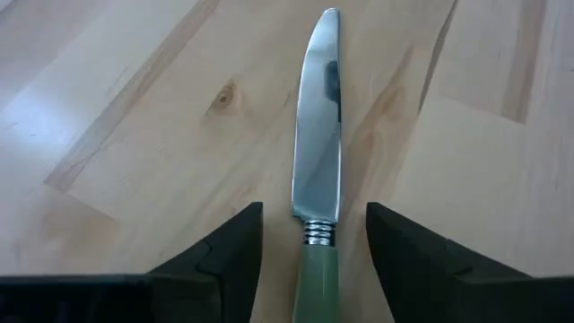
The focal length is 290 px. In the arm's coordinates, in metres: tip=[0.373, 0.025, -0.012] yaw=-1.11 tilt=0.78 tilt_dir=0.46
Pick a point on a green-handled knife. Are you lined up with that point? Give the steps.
Green-handled knife: at (319, 143)
Spot straight below the gripper: (316, 214)
Error right in the picture: about 0.002 m
Error up in the picture: about 0.028 m
Picture right, in the arm's axes = (cos(yaw), sin(yaw)) = (cos(-1.11), sin(-1.11)) = (0.445, -0.896)
Picture up, in the arm's axes = (-sin(yaw), cos(yaw)) = (0.896, 0.445)
Move = error right * picture right + error up * picture up = 0.002 * (0.445, -0.896) + 0.028 * (0.896, 0.445) = (0.026, 0.011) m
Target = tip + move = (0.373, 0.025) + (0.026, 0.011) = (0.399, 0.036) m
Distance to move = sqrt(0.026^2 + 0.011^2) = 0.028 m
Lined up (within 0.02 m)? 0.028 >= 0.02, so no
